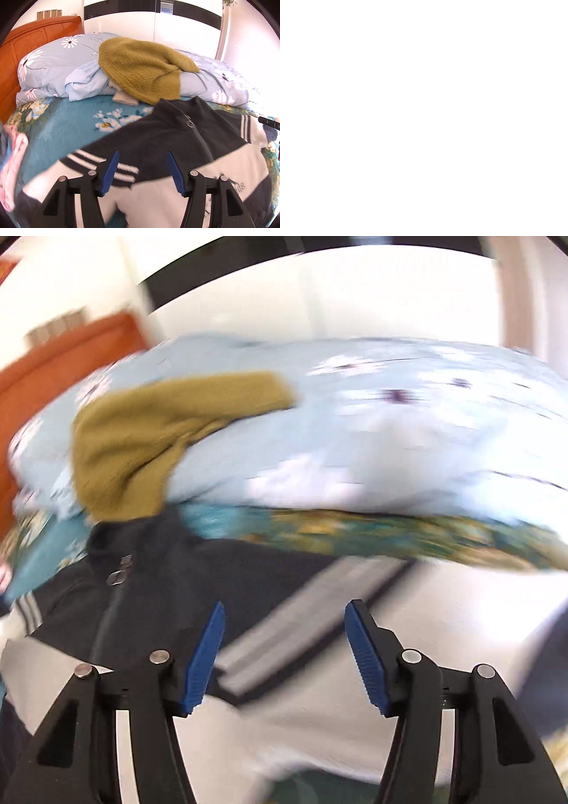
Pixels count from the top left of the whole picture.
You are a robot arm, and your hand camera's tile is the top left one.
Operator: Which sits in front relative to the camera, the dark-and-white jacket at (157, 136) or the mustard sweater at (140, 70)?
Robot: dark-and-white jacket
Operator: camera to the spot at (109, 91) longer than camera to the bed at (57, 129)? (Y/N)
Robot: Y
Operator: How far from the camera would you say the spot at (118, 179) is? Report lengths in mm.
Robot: 165
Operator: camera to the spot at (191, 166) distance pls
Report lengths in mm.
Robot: 184
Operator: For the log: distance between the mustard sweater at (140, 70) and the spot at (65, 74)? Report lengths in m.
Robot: 0.312
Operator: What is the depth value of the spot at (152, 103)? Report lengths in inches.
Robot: 12.4
